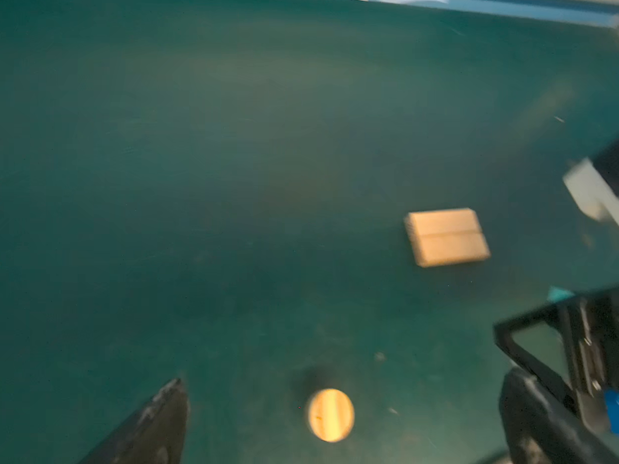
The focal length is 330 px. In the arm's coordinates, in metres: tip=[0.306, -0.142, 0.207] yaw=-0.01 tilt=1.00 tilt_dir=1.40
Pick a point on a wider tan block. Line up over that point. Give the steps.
Wider tan block: at (446, 237)
Going straight down, the gripper lands at: (278, 393)
Gap right in the picture ≈ 0.158 m
Gap up in the picture ≈ 0.129 m
Picture right, in the arm's axes = (cos(yaw), sin(yaw)) = (cos(-0.01), sin(-0.01)) = (1.000, -0.010)
Picture up, in the arm's axes = (-sin(yaw), cos(yaw)) = (0.010, 1.000)
Move = gap right × picture right + gap up × picture up = 0.158 × (1.000, -0.010) + 0.129 × (0.010, 1.000) = (0.159, 0.127) m
Goal = tip + move = (0.306, -0.142) + (0.159, 0.127) = (0.465, -0.015) m
Distance to move = √(0.159² + 0.127²) = 0.203 m
Lined up already (within 0.02 m)? 0.203 ≥ 0.02, so no
